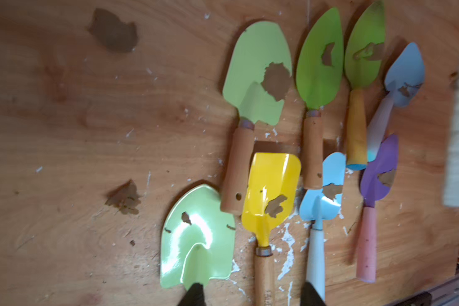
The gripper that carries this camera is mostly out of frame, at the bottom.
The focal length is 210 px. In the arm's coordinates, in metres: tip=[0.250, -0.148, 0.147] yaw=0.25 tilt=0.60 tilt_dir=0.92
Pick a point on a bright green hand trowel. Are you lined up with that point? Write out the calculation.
Bright green hand trowel: pixel (198, 230)
Spot straight below the gripper: (188, 217)
Offset right in the image ≈ 0.011 m
Offset up in the image ≈ -0.014 m
Image right, in the arm's axes = (cos(yaw), sin(yaw)) = (cos(0.25), sin(0.25)) = (0.969, 0.247)
Image up, in the arm's axes = (-sin(yaw), cos(yaw)) = (-0.247, 0.969)
Move = offset right × image right + offset up × image up = 0.011 × (0.969, 0.247) + (-0.014) × (-0.247, 0.969) = (0.014, -0.011) m
New position = tip + move = (0.250, -0.148) + (0.014, -0.011) = (0.264, -0.159) m
Length of the move = √(0.014² + (-0.011)²) = 0.018 m
Lined up (within 0.02 m)? 0.018 < 0.02, so yes
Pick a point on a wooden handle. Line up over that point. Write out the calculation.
Wooden handle: pixel (312, 123)
Spot straight below the gripper: (188, 217)
Offset right in the image ≈ 0.143 m
Offset up in the image ≈ 0.091 m
Image right, in the arm's axes = (cos(yaw), sin(yaw)) = (cos(0.25), sin(0.25)) = (0.969, 0.247)
Image up, in the arm's axes = (-sin(yaw), cos(yaw)) = (-0.247, 0.969)
Move = offset right × image right + offset up × image up = 0.143 × (0.969, 0.247) + 0.091 × (-0.247, 0.969) = (0.116, 0.123) m
New position = tip + move = (0.250, -0.148) + (0.116, 0.123) = (0.366, -0.025) m
Length of the move = √(0.116² + 0.123²) = 0.169 m
Lined up before moving (within 0.02 m)? 0.169 ≥ 0.02, so no
